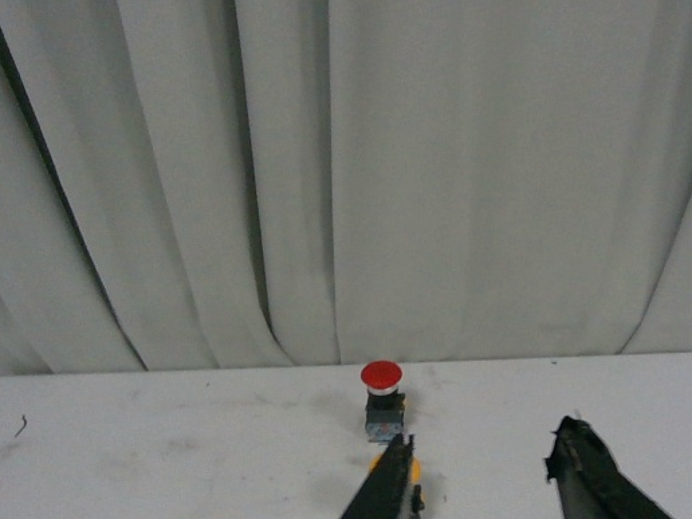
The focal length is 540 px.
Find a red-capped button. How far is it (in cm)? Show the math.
Pixel: (382, 374)
Edge pixels: (361, 378), (401, 378)
Apparent size = 401 - 361 = 40 px
Physical size: about 3.6 cm
Distance = focal length * physical size / apparent size = 540 * 3.6 / 40 = 48.6 cm
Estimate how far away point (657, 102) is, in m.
0.450
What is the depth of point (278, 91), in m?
0.421
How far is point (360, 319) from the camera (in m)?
0.567
